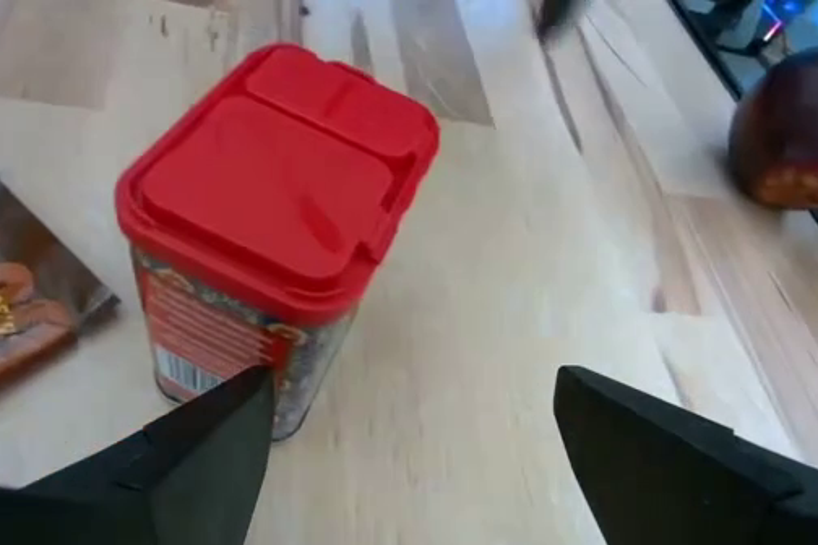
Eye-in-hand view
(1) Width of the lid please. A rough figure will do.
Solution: Approximately 45 mm.
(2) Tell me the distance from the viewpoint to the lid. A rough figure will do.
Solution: It's roughly 94 mm from the lens.
